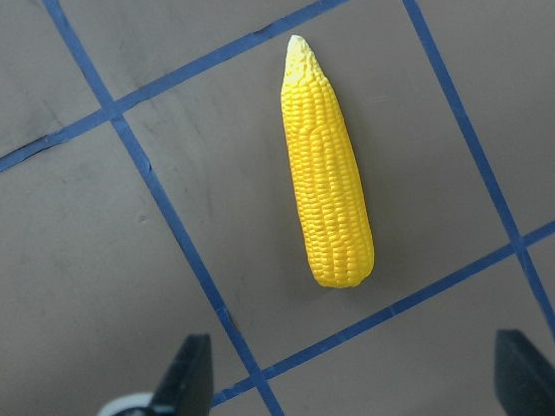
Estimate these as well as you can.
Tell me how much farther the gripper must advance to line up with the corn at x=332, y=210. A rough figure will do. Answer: Around 6 in
